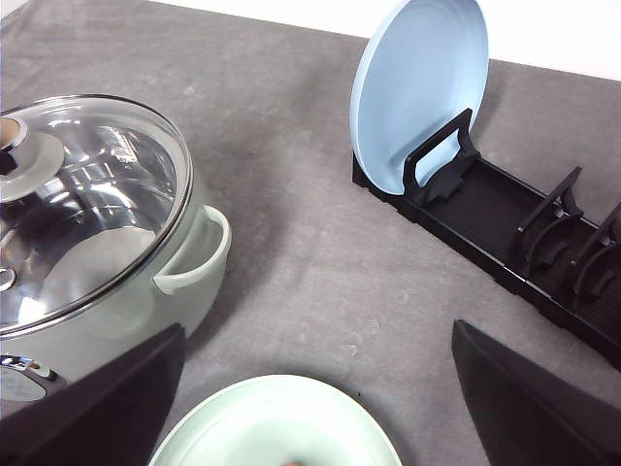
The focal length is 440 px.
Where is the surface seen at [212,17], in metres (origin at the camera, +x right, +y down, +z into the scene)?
(-0.184, -0.367, 0.757)

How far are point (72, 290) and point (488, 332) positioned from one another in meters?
0.395

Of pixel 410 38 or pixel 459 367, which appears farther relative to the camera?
pixel 410 38

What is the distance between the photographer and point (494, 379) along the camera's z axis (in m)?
0.100

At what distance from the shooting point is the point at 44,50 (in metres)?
0.721

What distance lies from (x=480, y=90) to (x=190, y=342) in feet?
1.337

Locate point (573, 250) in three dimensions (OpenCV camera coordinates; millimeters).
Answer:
(251, 19, 435)

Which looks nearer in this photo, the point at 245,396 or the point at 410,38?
the point at 245,396

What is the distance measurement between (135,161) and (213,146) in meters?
0.163

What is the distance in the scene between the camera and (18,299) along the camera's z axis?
40.0 centimetres

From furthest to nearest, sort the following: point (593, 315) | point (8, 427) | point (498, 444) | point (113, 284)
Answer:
point (593, 315) → point (113, 284) → point (498, 444) → point (8, 427)

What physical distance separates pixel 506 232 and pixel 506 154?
12.4 centimetres

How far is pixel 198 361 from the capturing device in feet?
1.315

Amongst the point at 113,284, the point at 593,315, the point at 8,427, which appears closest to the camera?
the point at 8,427

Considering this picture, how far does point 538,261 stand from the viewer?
0.423m

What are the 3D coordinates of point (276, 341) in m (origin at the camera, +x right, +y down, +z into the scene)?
(-0.040, 0.102, 0.408)

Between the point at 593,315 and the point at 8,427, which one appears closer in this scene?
the point at 8,427

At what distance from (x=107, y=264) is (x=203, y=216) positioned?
15.9cm

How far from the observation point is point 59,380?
31.9 centimetres

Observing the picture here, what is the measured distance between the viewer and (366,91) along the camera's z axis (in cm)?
39.3

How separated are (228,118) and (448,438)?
0.462 m

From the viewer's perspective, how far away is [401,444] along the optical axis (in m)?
0.354

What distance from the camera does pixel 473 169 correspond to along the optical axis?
507mm
